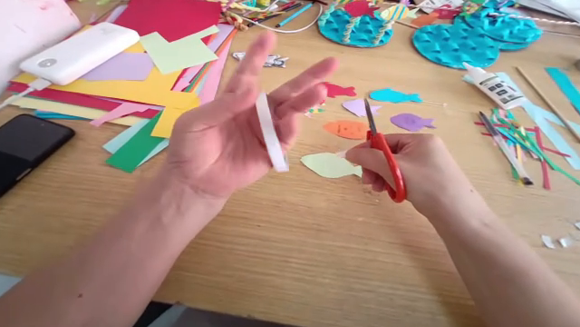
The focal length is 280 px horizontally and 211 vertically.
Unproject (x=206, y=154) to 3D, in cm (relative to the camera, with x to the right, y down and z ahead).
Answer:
(-5.6, -0.8, 19.7)

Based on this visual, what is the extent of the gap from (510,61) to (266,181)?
0.506 metres

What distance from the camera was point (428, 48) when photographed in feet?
1.463

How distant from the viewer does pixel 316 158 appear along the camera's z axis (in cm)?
35.4

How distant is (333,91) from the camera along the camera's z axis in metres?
0.400

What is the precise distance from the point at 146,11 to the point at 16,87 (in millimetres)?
250

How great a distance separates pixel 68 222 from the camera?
0.305 meters

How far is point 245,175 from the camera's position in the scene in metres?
0.214

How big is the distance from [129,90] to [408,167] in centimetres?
36.2

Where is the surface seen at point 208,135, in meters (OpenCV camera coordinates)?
(-0.054, -0.024, 0.188)

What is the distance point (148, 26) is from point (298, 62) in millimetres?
269

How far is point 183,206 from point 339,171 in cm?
19.1

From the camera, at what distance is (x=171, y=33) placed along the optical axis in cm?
41.0

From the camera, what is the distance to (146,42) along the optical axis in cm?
40.4

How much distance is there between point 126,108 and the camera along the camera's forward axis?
0.354 meters

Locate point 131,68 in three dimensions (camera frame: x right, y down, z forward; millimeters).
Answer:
(-232, -177, 379)

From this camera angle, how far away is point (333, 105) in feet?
1.277
